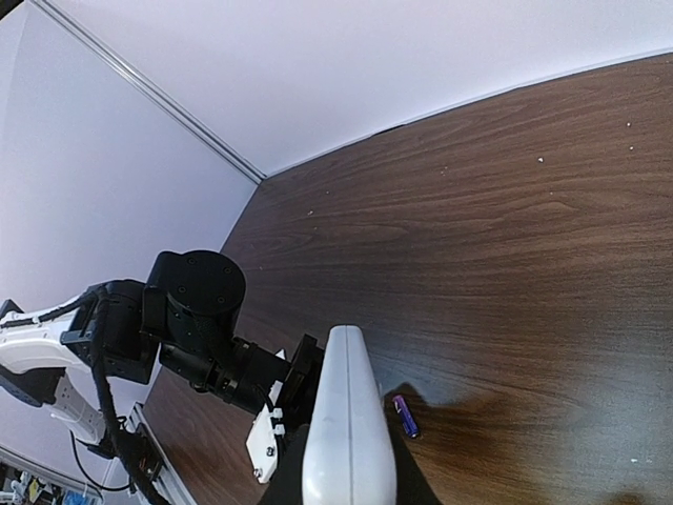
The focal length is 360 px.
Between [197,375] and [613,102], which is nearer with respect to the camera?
[197,375]

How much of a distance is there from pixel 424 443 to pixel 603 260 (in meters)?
0.217

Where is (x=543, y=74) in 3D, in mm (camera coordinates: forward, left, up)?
(420, -293, 257)

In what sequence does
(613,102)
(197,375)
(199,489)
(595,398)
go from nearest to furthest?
(595,398) → (197,375) → (613,102) → (199,489)

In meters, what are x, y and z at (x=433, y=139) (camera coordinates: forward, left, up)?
(0.517, -0.141, 0.170)

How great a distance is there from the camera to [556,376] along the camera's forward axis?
0.226 meters

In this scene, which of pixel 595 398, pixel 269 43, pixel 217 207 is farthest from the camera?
pixel 217 207

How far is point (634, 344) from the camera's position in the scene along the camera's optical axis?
19.2cm

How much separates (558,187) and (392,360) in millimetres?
245

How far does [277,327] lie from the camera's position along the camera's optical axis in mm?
518

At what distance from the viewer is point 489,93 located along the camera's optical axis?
0.487 m

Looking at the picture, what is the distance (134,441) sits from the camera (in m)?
0.562

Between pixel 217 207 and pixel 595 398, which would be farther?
pixel 217 207

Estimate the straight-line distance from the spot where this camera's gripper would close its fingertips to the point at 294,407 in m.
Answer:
0.188

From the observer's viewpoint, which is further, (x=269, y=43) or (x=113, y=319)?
(x=269, y=43)

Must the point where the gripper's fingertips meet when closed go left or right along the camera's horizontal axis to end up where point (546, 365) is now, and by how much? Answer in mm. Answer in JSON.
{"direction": "right", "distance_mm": 157}

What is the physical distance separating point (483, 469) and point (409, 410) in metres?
0.091

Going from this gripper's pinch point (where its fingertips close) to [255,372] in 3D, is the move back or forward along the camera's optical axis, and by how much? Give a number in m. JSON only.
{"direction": "forward", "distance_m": 0.177}

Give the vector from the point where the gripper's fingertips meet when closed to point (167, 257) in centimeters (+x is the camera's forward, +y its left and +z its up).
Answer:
(14.0, 12.4, 5.0)

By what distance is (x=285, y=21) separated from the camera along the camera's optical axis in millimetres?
533

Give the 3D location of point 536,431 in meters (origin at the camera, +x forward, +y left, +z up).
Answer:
(0.212, -0.143, -0.133)

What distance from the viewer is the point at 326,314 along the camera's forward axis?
458mm

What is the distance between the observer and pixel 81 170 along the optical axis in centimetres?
70.6

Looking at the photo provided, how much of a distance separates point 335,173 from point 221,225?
441 millimetres

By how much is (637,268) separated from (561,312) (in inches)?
3.00

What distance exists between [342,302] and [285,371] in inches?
7.08

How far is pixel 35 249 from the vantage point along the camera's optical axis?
623 mm
